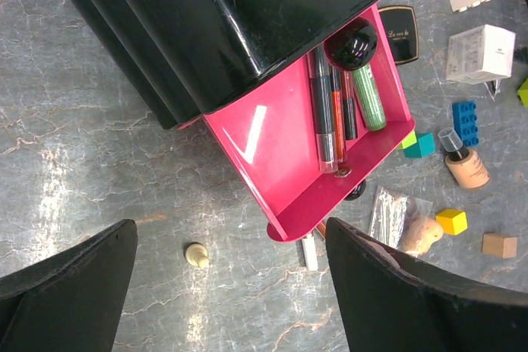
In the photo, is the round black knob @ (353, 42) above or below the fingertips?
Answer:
above
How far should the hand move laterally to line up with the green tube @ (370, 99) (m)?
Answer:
0.129 meters to the right
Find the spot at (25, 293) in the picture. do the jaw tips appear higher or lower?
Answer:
higher
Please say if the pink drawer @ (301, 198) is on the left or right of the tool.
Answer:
right
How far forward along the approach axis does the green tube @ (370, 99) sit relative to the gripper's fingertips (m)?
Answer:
0.171 meters
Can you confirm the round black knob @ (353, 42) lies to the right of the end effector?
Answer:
yes
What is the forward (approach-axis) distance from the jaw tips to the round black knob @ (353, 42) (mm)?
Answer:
99 millimeters
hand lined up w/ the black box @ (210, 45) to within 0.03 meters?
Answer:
no
